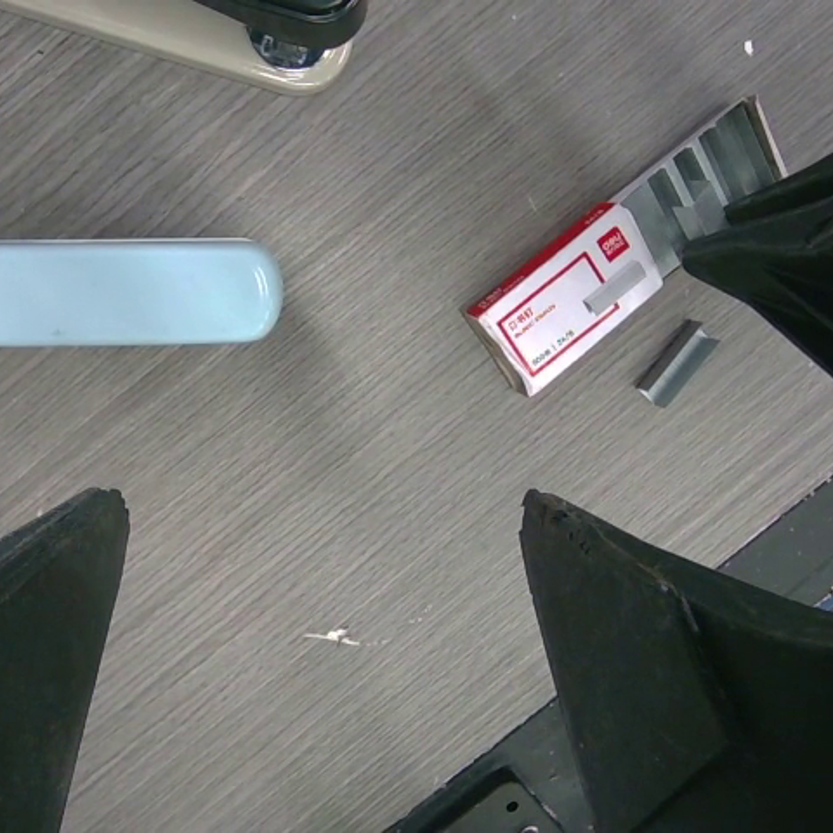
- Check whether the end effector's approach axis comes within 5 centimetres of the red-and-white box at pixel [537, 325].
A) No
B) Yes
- A
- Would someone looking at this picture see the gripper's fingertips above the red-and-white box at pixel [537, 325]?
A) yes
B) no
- B
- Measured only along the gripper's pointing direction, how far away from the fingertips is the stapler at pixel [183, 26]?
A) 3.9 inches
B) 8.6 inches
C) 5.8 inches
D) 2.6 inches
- C
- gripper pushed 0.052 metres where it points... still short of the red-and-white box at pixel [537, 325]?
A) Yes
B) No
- A
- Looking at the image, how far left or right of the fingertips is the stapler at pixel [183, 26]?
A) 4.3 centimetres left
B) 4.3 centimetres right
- A
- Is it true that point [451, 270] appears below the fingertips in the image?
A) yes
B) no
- B
